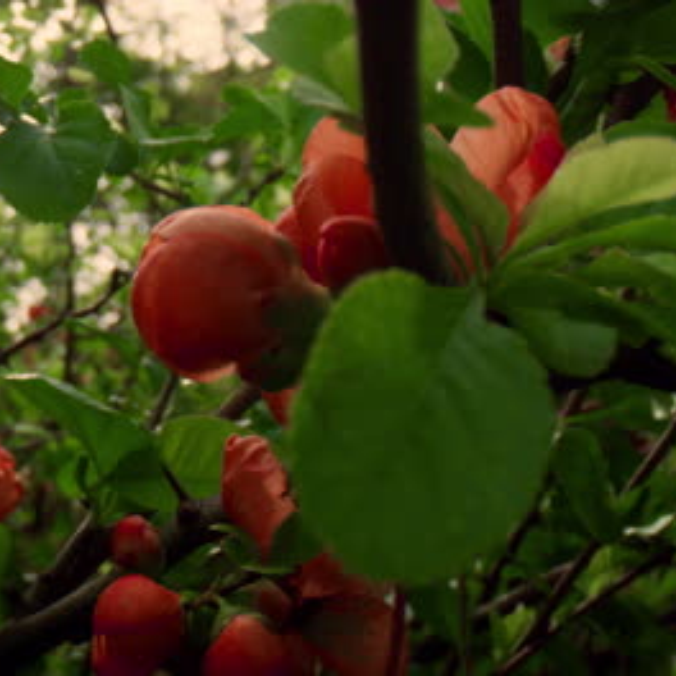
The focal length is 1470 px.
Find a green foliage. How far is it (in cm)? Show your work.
Location: (405, 439)
Opposite edges: (413, 579), (418, 280)
Span in the image = sqrt((418 - 413)**2 + (579 - 280)**2) = 299 px
Physical span ~ 3.2 cm
Distance from the camera = focal length * physical span / span in the image = 1470 * 3.2 / 299 = 15.7 cm
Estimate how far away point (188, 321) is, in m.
0.198
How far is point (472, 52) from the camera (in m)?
0.280
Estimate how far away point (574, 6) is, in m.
0.270
